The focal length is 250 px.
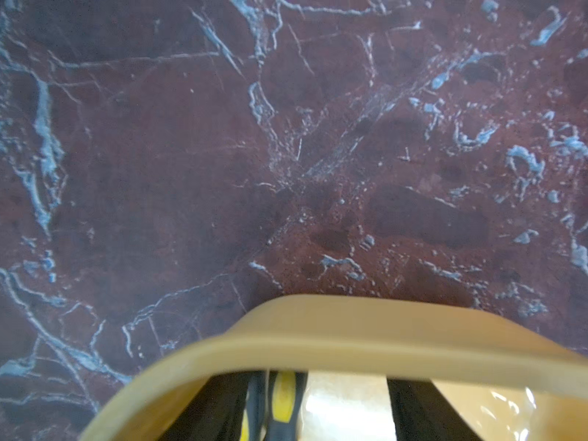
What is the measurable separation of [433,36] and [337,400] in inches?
6.12

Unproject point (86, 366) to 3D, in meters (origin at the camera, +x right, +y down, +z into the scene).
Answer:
(-0.102, 0.068, 0.133)

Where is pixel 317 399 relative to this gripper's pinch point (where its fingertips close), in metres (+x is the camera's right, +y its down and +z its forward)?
(0.002, 0.026, 0.016)

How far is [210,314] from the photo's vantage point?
0.121 metres

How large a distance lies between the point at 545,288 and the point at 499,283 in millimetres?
20

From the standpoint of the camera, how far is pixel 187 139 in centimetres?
12.0

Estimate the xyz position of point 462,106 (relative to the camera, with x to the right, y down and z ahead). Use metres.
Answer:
(0.073, -0.046, 0.100)

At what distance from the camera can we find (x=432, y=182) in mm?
103

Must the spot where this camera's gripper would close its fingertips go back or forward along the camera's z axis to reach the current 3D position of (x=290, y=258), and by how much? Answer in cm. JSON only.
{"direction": "forward", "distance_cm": 1.9}

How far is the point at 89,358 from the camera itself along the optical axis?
13.3cm

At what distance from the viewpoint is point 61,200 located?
131 millimetres

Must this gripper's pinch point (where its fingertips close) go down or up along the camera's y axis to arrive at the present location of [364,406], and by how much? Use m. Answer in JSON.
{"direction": "down", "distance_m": 0.028}

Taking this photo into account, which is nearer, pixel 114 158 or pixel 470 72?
pixel 470 72

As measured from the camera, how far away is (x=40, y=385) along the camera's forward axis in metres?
0.138

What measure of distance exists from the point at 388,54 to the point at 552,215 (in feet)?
0.315

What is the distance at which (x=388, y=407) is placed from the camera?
10.6 centimetres

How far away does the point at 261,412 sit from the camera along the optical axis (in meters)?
0.104

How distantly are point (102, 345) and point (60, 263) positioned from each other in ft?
0.142

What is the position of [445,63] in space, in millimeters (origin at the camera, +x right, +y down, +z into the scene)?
(65, -63, 100)

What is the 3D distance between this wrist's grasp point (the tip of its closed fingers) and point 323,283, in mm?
29

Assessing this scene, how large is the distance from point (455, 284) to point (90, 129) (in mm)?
182

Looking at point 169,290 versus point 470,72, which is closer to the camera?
point 470,72

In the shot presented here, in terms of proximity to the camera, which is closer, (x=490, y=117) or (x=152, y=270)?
(x=490, y=117)

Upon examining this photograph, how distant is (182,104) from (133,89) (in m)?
0.025

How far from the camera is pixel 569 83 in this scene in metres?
0.093
